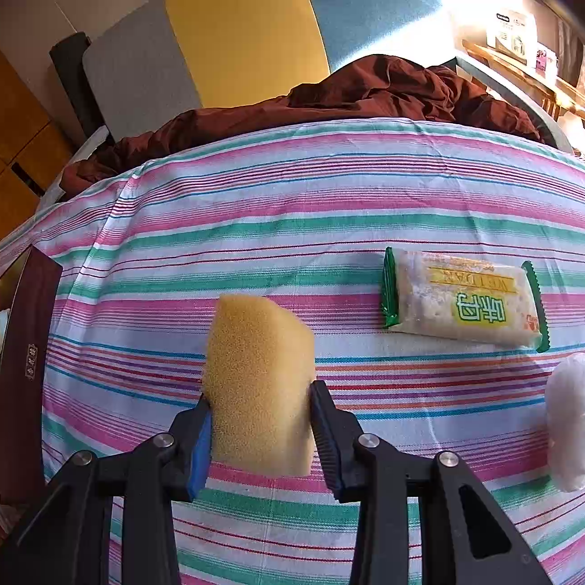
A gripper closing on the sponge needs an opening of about 4.1 cm.
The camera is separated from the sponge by 9.5 cm.
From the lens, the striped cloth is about 19.6 cm away.
